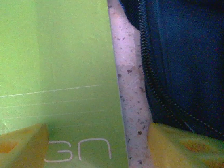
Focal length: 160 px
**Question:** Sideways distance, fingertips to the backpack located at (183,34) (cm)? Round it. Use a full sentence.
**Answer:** Measured sideways from the fingers, the position of the backpack located at (183,34) is 5 cm right.

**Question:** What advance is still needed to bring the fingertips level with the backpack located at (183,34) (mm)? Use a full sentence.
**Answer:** The along-axis distance from the fingertips to the backpack located at (183,34) works out to 23 mm.

